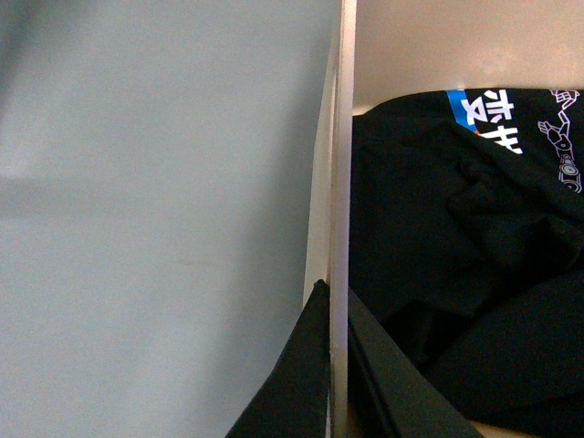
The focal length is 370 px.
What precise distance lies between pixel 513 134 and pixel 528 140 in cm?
1.1

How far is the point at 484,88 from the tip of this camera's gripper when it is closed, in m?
0.24

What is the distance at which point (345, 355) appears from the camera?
0.245ft

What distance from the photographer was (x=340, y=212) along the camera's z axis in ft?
0.25

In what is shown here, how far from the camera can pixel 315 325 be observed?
2.97 inches

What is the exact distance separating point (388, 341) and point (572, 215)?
0.779ft

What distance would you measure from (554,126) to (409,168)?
0.11 metres

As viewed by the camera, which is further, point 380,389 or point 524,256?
point 524,256

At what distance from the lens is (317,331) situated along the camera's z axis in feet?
0.24

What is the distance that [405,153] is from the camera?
0.26 meters

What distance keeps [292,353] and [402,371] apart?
2.1 centimetres

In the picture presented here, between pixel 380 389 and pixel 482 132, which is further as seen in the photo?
pixel 482 132

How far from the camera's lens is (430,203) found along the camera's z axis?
254mm

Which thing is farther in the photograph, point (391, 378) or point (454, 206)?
point (454, 206)

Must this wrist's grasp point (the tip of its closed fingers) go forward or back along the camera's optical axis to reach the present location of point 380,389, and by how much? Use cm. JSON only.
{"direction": "back", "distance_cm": 3.9}

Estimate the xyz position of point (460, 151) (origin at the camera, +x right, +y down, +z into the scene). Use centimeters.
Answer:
(12.3, -5.4, 26.5)

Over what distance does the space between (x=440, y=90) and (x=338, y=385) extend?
256 mm

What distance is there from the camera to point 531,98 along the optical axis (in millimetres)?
268

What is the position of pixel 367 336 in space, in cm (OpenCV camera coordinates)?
(1.5, 2.3, 7.3)

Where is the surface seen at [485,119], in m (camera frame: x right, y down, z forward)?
(0.143, -0.077, 0.265)

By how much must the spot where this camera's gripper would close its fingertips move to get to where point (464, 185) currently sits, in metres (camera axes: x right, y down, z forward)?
(0.113, -0.046, 0.157)

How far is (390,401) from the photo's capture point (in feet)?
0.20

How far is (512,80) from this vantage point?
263mm
